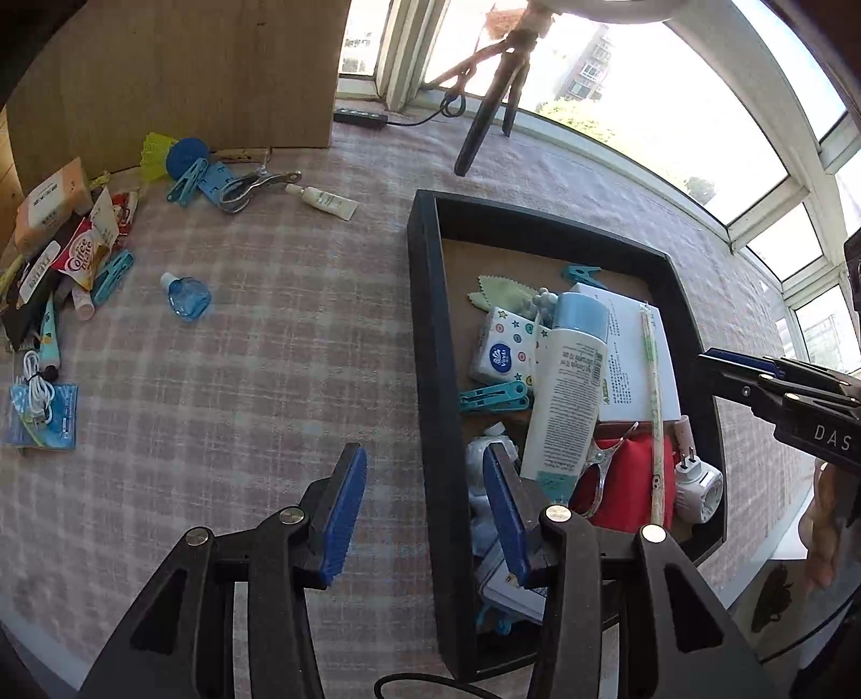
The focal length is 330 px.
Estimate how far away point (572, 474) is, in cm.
18.0
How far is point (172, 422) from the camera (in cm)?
17.5
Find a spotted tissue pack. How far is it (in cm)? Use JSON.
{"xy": [503, 355], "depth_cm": 21.7}
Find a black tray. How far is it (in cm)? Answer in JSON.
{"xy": [446, 476], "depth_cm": 16.6}
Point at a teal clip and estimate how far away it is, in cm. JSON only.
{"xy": [181, 192], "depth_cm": 22.3}
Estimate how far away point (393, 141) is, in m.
0.311
